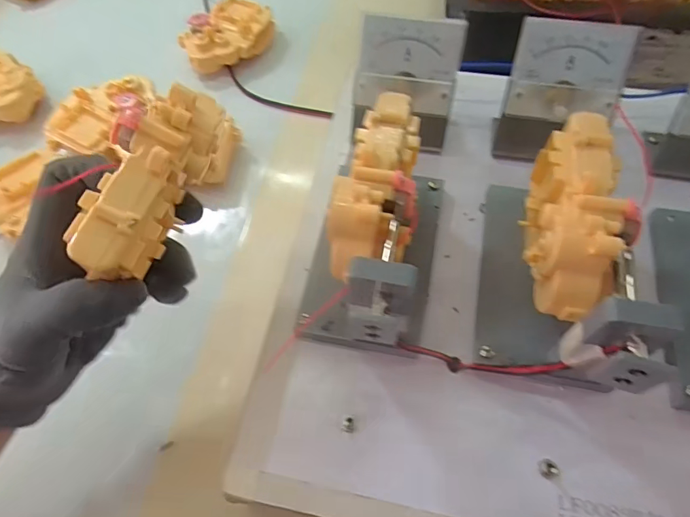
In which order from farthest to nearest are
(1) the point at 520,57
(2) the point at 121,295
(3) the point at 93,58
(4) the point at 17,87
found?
(3) the point at 93,58 > (4) the point at 17,87 > (1) the point at 520,57 > (2) the point at 121,295

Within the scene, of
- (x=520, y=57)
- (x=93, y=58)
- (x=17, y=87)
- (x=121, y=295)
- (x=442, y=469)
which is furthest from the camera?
(x=93, y=58)

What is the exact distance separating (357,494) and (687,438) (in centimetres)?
16.2

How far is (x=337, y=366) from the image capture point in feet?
0.816

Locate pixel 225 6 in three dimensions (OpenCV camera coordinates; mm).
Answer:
(-128, -269, 488)

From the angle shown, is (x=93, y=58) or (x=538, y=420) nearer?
(x=538, y=420)

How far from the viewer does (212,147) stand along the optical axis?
21.0cm

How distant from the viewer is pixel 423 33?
279 millimetres

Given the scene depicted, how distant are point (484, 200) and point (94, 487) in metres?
0.308

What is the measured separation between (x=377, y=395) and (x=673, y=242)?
198mm

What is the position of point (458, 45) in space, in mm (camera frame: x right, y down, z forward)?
(68, -128, 276)

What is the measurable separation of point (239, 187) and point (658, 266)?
317 mm

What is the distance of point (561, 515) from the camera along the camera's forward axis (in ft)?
0.690

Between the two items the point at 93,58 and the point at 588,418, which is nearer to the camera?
the point at 588,418

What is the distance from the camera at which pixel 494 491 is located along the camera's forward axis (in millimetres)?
212

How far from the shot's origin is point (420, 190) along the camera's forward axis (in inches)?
11.56

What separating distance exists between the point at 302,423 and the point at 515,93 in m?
0.232

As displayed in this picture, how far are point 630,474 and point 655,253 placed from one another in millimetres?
129

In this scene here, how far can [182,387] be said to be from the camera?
0.320 metres

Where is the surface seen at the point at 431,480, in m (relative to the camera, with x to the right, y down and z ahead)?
(0.041, 0.104, 0.215)

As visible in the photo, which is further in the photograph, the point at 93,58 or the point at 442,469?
the point at 93,58

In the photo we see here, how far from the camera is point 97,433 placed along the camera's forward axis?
0.298 m

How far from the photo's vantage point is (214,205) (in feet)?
1.291
